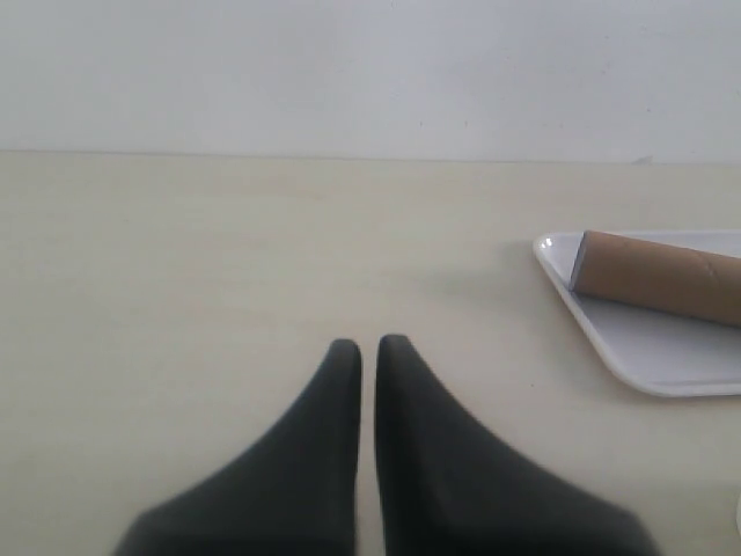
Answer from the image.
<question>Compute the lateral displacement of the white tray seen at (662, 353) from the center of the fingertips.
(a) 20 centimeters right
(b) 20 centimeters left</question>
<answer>(a) 20 centimeters right</answer>
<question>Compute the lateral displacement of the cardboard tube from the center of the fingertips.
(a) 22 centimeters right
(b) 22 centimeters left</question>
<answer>(a) 22 centimeters right</answer>
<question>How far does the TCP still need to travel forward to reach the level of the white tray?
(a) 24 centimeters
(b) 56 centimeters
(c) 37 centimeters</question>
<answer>(a) 24 centimeters</answer>
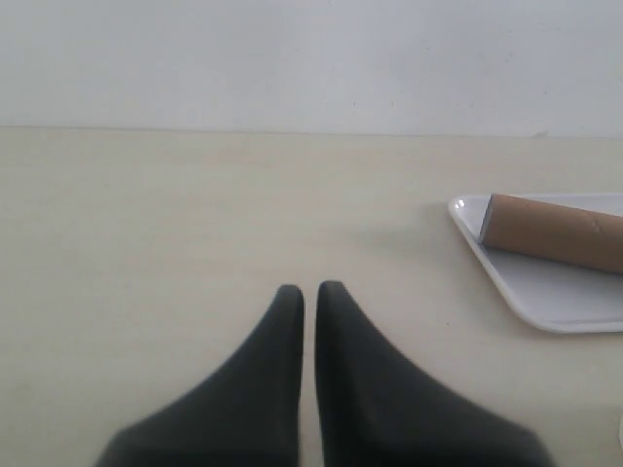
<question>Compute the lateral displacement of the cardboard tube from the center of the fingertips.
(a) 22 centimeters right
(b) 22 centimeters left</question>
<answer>(a) 22 centimeters right</answer>
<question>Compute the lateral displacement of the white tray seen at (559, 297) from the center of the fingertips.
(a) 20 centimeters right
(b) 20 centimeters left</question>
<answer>(a) 20 centimeters right</answer>
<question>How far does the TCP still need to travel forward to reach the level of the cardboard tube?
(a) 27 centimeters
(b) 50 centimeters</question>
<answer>(a) 27 centimeters</answer>
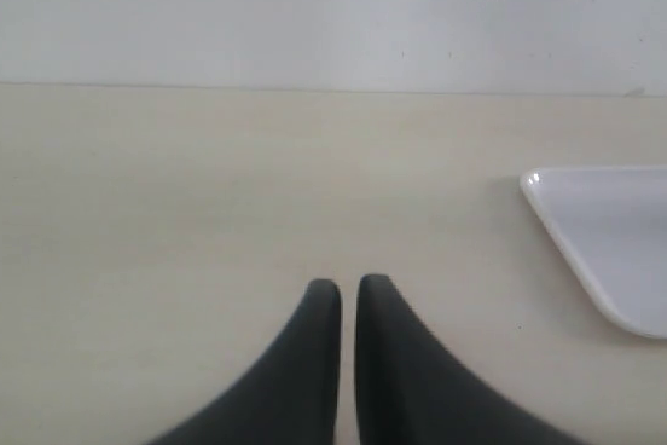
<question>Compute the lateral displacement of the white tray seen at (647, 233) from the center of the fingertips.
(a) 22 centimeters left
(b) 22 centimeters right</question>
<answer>(b) 22 centimeters right</answer>
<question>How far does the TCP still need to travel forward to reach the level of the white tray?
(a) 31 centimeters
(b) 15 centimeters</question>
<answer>(a) 31 centimeters</answer>
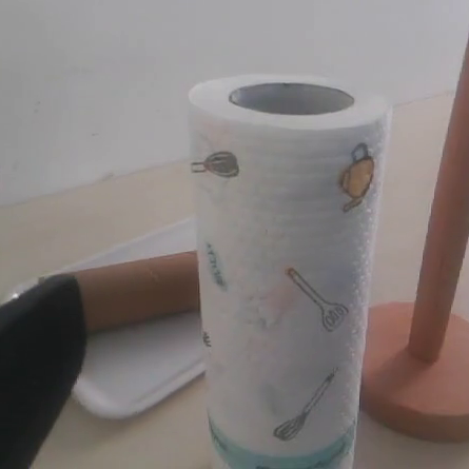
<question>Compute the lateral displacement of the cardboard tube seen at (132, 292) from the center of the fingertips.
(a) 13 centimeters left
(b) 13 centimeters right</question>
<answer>(a) 13 centimeters left</answer>
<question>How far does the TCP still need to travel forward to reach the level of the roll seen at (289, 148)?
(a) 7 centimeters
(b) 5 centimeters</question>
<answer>(a) 7 centimeters</answer>
